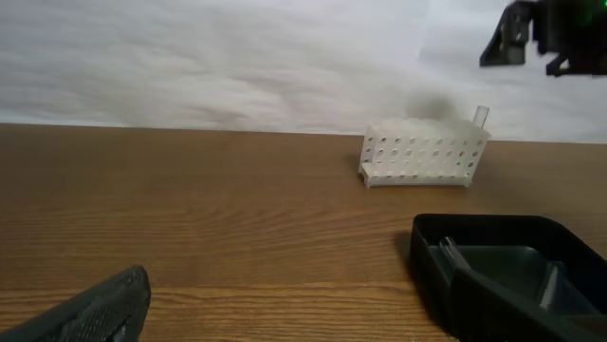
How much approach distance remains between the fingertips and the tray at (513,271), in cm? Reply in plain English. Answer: 19.2 centimeters.
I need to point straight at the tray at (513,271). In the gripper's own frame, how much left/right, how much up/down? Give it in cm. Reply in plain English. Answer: It's 23.7 centimeters to the right and 17.6 centimeters down.
